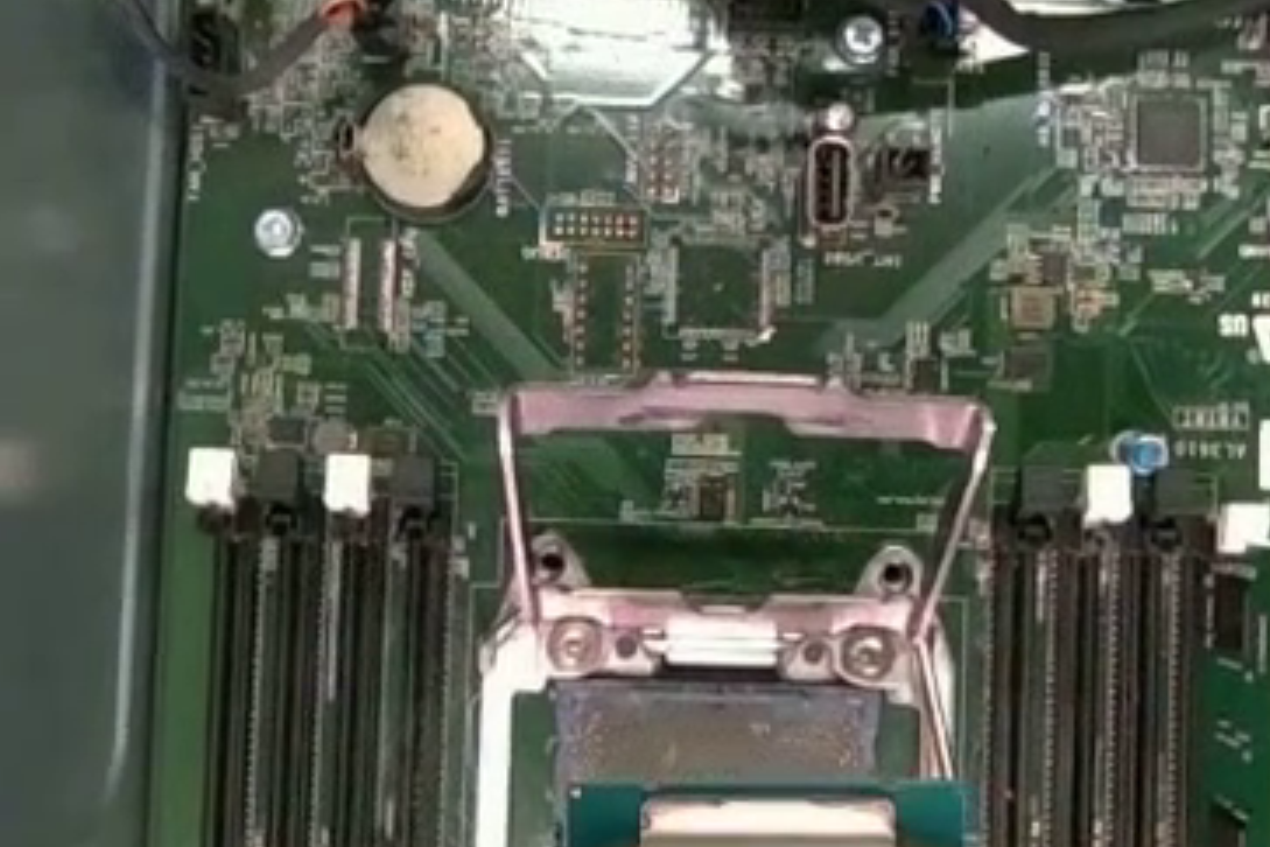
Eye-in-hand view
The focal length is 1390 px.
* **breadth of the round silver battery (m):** 0.021
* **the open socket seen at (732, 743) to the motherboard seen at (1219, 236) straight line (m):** 0.115
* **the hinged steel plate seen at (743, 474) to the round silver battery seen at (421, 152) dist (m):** 0.073
